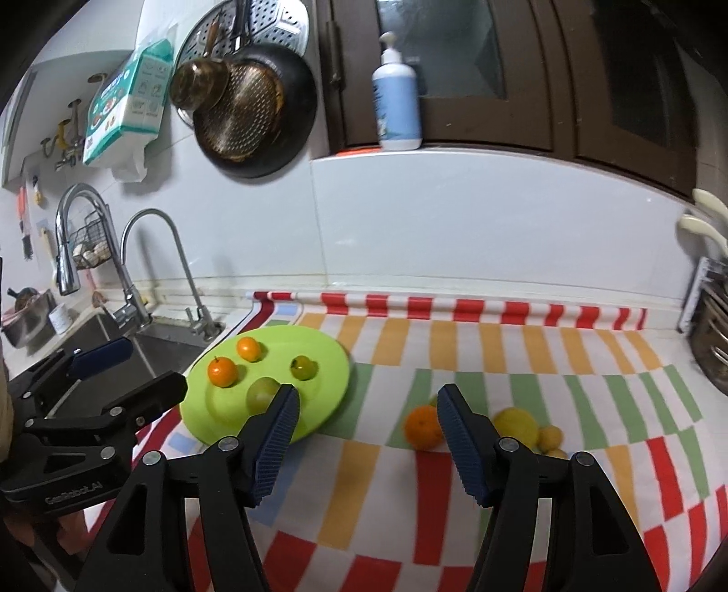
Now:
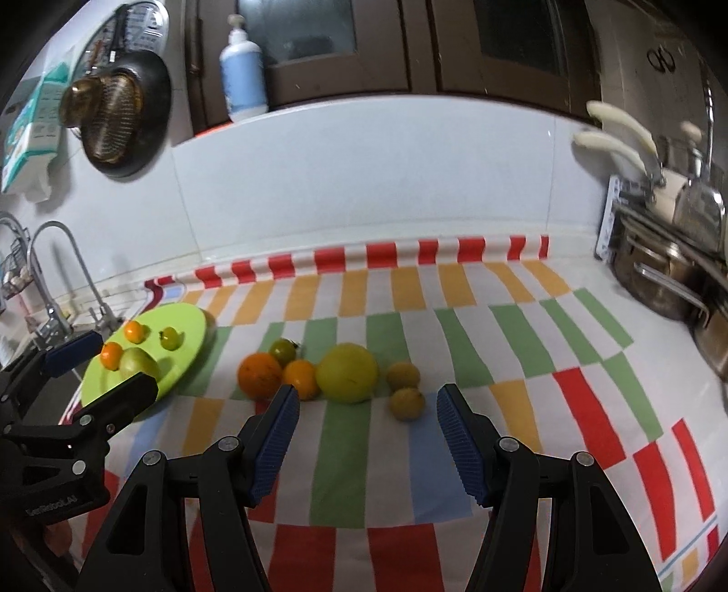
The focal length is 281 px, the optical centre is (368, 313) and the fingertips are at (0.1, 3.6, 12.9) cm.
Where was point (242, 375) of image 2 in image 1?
[412, 427]
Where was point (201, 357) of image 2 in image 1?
[347, 396]
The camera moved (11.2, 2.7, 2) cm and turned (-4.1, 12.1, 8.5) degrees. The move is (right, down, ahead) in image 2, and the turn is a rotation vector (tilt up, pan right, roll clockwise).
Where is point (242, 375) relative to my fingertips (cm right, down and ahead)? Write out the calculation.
In image 1: (412, 427)
Lens distortion: too large to triangulate
Depth: about 22.0 cm
Right of the camera: about -10.7 cm
Down from the camera: about 5.3 cm
From the fingertips = (right, down, depth) - fingertips = (-10.7, 5.3, 22.0) - (0.1, 3.6, 12.9) = (-10.8, 1.7, 9.1) cm
Would closing now pinch that exact spot? no
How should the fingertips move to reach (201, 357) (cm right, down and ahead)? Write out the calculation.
In image 1: (347, 396)
Lens distortion: too large to triangulate
Depth: about 28.5 cm
Right of the camera: about -19.5 cm
Down from the camera: about 5.2 cm
From the fingertips = (right, down, depth) - fingertips = (-19.5, 5.2, 28.5) - (0.1, 3.6, 12.9) = (-19.6, 1.6, 15.6) cm
Would closing now pinch that exact spot? no
